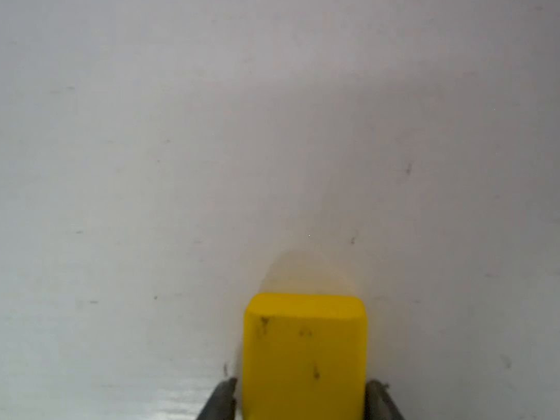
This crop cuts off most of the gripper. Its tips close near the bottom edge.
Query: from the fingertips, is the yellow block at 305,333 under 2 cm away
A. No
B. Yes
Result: A. No
